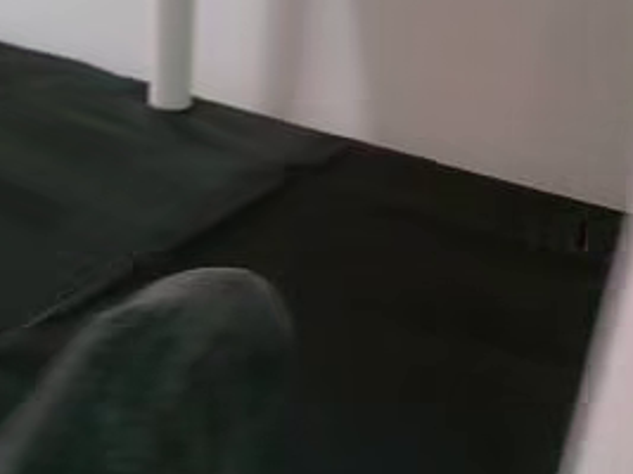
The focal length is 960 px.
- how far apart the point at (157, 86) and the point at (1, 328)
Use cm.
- It comes to 33.9 centimetres.
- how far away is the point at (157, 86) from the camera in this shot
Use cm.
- About 71.1 centimetres from the camera.
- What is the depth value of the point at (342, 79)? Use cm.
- About 65.4 centimetres from the camera.
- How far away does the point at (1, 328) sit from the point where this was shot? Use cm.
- Approximately 40.6 centimetres.
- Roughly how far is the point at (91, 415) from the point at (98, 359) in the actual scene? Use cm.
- Around 1.1 centimetres.
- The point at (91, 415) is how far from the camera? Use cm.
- Depth: 7.0 centimetres.
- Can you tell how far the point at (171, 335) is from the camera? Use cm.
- The point at (171, 335) sits about 8.7 centimetres away.
